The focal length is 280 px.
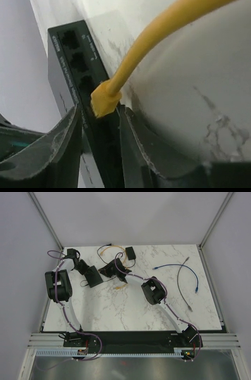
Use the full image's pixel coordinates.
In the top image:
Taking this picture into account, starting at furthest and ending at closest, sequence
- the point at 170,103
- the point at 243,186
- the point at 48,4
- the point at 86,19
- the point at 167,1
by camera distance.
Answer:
the point at 48,4 > the point at 86,19 > the point at 170,103 > the point at 167,1 > the point at 243,186

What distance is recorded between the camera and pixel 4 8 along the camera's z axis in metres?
0.450

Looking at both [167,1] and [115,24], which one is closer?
[167,1]

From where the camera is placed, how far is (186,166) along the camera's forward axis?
0.075 meters

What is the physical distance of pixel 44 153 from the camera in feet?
0.276

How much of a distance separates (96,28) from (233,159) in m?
0.107

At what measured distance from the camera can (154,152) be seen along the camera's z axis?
87 mm

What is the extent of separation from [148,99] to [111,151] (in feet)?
0.139

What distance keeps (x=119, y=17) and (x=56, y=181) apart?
3.20 inches

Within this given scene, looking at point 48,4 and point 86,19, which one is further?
point 48,4

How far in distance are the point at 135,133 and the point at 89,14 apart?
90mm

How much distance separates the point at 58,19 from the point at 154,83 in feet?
0.561

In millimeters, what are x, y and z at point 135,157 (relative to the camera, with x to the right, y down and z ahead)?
(3, 19, 83)

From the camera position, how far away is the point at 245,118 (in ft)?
0.245

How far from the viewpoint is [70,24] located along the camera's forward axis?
0.172m

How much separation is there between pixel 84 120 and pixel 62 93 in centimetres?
4.1

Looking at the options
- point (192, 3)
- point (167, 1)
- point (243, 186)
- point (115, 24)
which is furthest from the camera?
point (115, 24)

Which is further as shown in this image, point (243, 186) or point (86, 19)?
point (86, 19)

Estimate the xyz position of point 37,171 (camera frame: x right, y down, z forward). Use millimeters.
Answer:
(-20, 17, 61)

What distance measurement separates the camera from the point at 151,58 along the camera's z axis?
0.111 metres

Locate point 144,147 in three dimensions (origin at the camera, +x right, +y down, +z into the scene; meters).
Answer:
(0.006, 0.017, 0.091)

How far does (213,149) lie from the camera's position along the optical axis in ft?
0.309

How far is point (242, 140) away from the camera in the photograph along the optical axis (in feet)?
0.259
